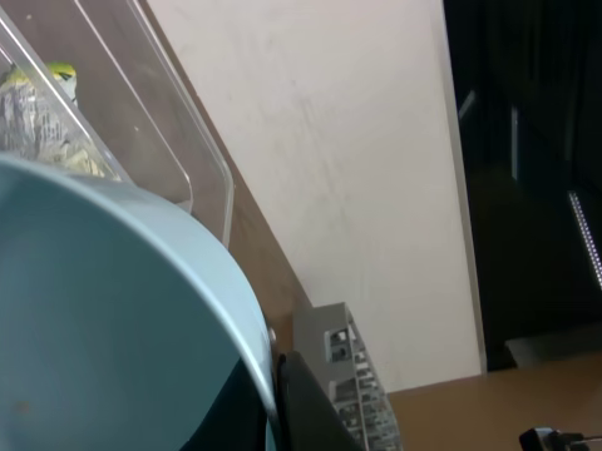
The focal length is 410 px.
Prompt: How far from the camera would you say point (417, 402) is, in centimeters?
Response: The camera is 119.8 cm from point (417, 402).

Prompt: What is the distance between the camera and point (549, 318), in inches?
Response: The camera is 48.5 in from point (549, 318).

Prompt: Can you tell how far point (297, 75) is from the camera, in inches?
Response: It's about 23.8 in away.

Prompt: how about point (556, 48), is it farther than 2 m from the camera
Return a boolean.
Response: false

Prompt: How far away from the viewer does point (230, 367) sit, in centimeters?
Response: Close to 11.9 cm.

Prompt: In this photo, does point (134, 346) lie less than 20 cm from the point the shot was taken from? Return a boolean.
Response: true

